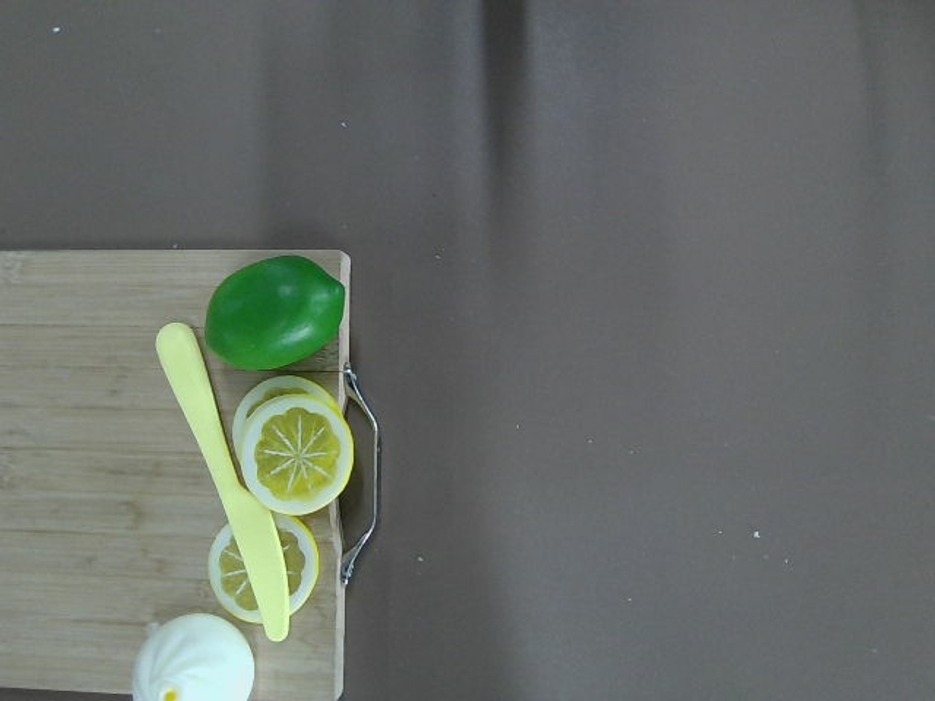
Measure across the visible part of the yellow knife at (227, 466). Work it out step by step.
Real span ≈ 16.8 cm
Edge pixels: (171, 322), (289, 625)
Span in the image = √((289 − 171)² + (625 − 322)²) = 325 px
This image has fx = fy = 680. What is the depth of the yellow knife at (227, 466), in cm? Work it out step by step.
Distance from the camera = focal length × real span / span in the image = 680 × 16.8 / 325 = 35.2 cm
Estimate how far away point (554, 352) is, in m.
0.363
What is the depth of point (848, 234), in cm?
35.4
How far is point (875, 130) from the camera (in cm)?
35.4
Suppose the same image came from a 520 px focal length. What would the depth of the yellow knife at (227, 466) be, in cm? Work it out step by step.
Distance from the camera = focal length × real span / span in the image = 520 × 16.8 / 325 = 26.9 cm
